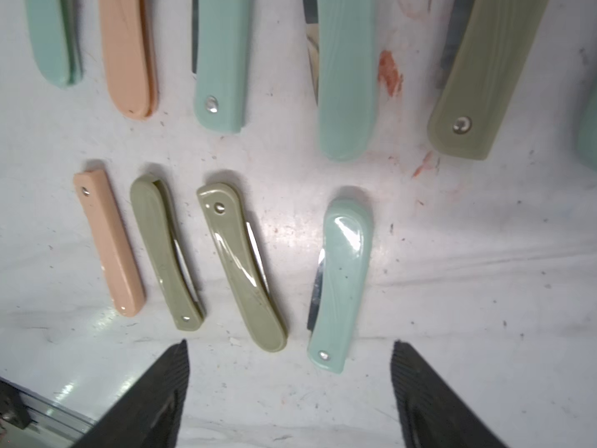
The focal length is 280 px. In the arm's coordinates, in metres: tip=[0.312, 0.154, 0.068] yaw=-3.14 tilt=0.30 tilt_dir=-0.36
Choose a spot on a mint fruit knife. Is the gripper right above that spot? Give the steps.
Mint fruit knife: at (343, 274)
Where the gripper would land: (318, 271)
Gap right in the picture ≈ 0.012 m
Gap up in the picture ≈ 0.005 m
Picture right, in the arm's axes = (cos(yaw), sin(yaw)) = (cos(-3.14), sin(-3.14)) = (-1.000, -0.002)
Picture up, in the arm's axes = (-sin(yaw), cos(yaw)) = (0.002, -1.000)
Move = gap right * picture right + gap up * picture up = 0.012 * (-1.000, -0.002) + 0.005 * (0.002, -1.000) = (-0.012, -0.005) m
New position = tip + move = (0.312, 0.154) + (-0.012, -0.005) = (0.300, 0.149) m
Distance to move = sqrt((-0.012)^2 + (-0.005)^2) = 0.013 m
Lined up (within 0.02 m)? 0.013 < 0.02, so yes
